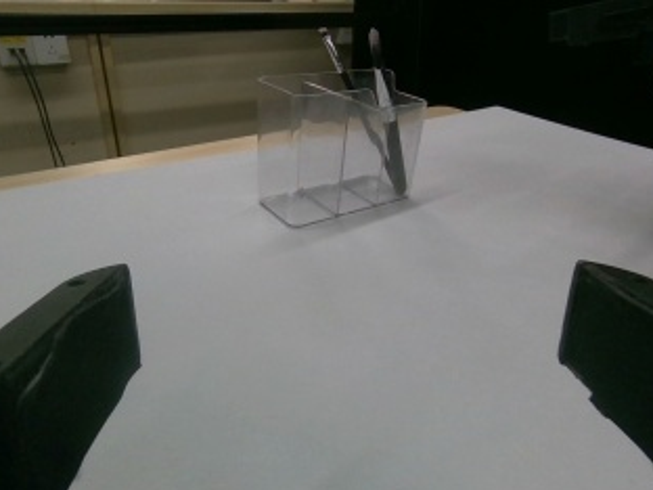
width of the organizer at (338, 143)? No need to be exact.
To fit around the organizer at (338, 143), the fingers should spread 13 centimeters.
